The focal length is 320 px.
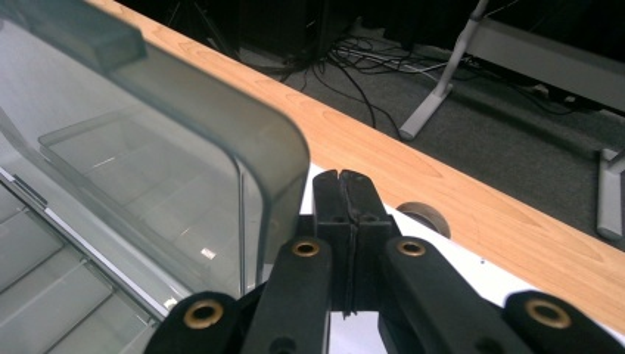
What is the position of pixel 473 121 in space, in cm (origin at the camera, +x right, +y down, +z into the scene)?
(73.6, -25.5, 144.1)

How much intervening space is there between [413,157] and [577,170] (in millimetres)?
1404

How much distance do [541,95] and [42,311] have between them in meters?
2.068

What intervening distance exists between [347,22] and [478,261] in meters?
1.656

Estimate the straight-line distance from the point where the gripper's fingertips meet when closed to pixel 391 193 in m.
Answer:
0.184

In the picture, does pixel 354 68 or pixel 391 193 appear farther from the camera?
pixel 354 68

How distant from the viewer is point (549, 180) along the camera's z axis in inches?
49.27

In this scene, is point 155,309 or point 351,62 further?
point 351,62

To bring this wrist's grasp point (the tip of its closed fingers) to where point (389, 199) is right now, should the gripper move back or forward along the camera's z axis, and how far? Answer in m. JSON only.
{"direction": "forward", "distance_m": 0.169}

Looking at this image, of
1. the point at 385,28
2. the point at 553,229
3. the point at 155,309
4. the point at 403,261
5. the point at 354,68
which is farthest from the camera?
the point at 385,28

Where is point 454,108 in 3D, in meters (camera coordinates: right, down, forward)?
(0.670, -0.326, 1.489)

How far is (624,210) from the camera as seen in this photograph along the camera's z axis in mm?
1160

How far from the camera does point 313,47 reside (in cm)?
145.7

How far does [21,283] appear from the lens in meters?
0.184

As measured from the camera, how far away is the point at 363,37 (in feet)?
6.013

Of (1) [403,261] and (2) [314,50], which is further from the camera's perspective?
(2) [314,50]

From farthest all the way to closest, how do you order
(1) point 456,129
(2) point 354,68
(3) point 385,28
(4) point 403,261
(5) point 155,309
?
(3) point 385,28 > (2) point 354,68 > (1) point 456,129 > (5) point 155,309 > (4) point 403,261

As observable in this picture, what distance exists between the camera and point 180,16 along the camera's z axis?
49.59 inches

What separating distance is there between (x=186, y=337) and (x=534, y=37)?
5.124 ft

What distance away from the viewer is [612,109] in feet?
5.078

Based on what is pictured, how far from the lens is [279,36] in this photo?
4.592 ft

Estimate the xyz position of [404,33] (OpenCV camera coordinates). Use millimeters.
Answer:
(525, -815, 1792)

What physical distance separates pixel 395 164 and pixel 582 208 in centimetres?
127.4

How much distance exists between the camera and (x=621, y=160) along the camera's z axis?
123.2cm

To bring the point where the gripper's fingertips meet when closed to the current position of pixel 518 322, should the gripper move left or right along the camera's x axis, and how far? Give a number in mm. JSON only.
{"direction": "right", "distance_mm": 26}

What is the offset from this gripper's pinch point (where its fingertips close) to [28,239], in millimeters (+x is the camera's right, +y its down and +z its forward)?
(-166, 26, 64)

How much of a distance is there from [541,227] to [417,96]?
135.8 centimetres
